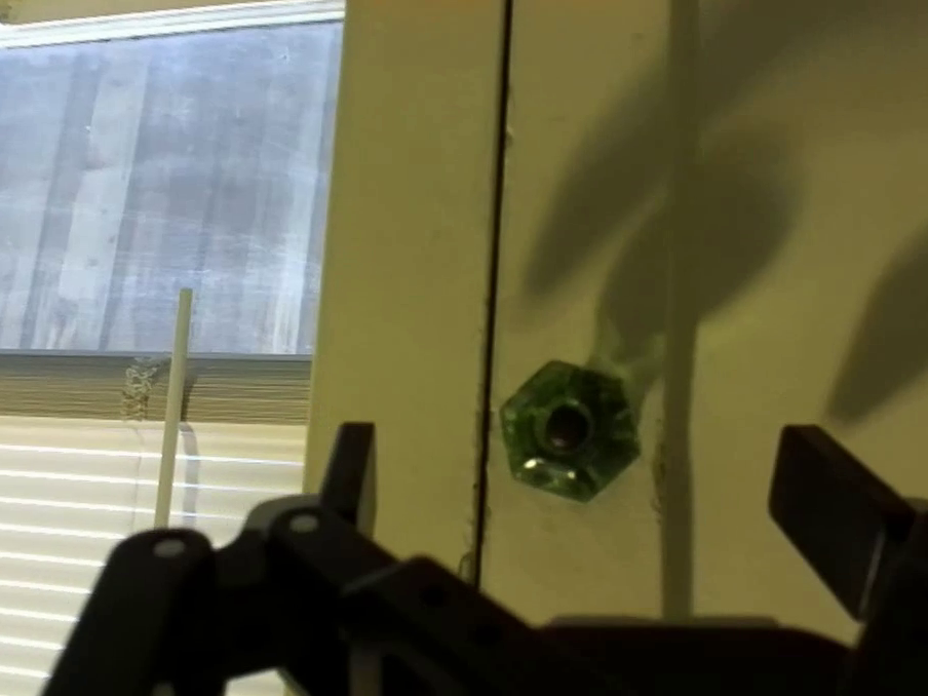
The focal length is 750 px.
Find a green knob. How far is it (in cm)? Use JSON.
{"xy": [569, 419], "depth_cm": 15.0}
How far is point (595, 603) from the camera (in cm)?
17.0
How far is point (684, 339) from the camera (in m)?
0.179
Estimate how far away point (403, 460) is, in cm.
18.5
